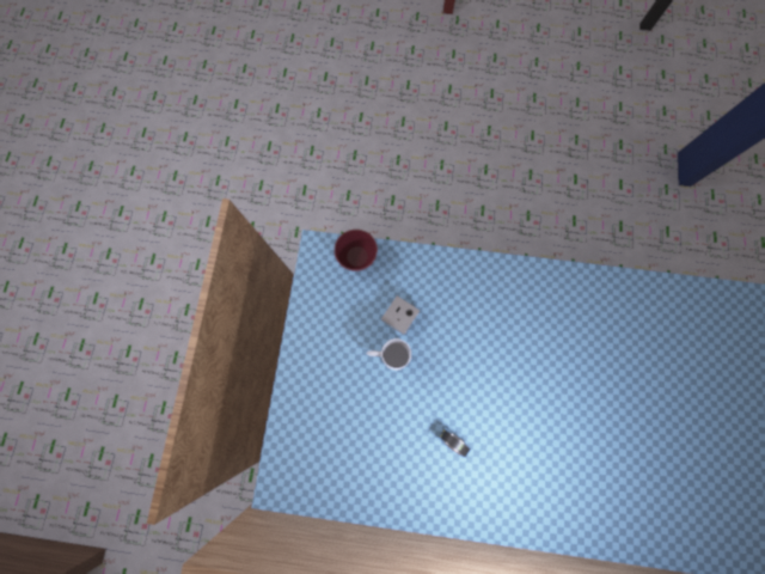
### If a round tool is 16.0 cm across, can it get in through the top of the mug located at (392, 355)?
No.

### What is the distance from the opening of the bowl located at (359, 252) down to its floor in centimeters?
6.6 cm.

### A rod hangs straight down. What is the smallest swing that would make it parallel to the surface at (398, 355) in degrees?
90°.

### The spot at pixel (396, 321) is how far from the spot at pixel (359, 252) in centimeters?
24.5 cm.

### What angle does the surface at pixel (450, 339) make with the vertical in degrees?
90°.

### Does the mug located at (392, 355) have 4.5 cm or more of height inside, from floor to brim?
Yes.

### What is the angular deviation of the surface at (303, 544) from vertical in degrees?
0°.

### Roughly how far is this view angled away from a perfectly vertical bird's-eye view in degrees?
13°.

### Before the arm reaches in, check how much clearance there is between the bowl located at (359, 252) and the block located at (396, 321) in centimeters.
11.5 cm.

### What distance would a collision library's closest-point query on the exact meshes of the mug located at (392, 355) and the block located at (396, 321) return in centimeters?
2.5 cm.

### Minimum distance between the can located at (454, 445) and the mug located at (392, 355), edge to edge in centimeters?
19.2 cm.

